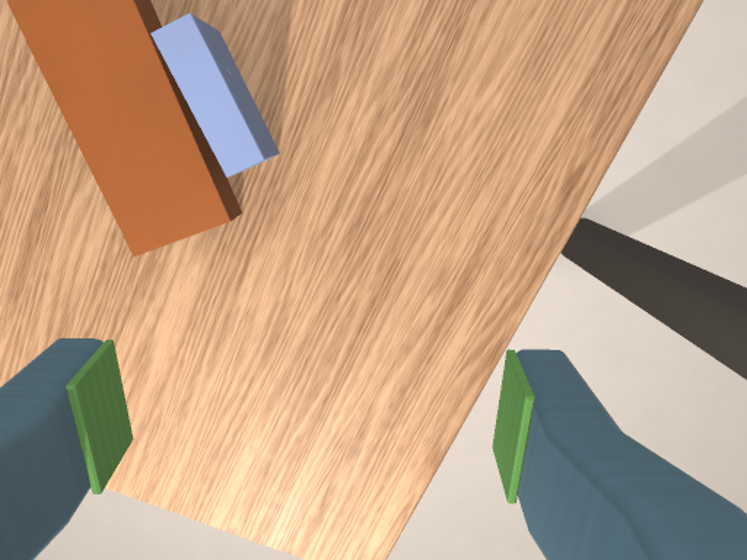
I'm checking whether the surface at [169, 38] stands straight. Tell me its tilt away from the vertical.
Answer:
90°.
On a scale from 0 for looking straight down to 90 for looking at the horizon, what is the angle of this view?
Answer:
16°.
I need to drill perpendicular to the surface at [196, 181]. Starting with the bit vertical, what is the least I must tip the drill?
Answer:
0°.
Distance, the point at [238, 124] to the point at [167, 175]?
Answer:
5.6 centimetres.
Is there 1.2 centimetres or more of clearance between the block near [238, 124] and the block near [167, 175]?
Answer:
No.
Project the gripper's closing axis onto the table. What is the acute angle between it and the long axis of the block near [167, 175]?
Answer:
69°.
